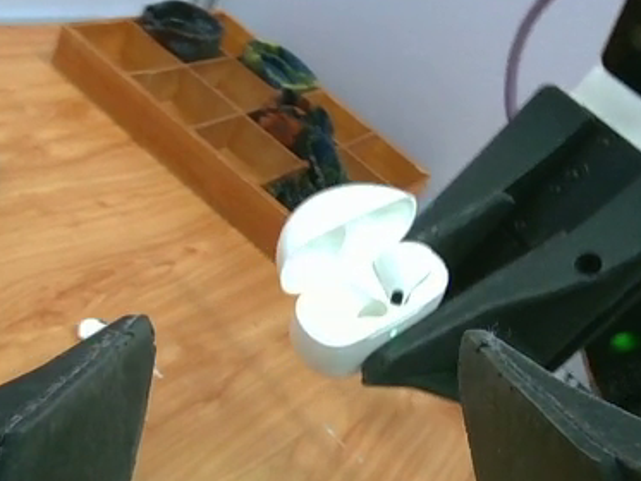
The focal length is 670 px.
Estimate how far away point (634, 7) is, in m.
0.23
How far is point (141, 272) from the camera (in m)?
0.53
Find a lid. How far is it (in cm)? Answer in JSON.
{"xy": [349, 222], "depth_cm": 18.1}
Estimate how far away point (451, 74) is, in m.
0.77
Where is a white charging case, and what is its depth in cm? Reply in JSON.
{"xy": [365, 282], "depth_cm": 18.4}
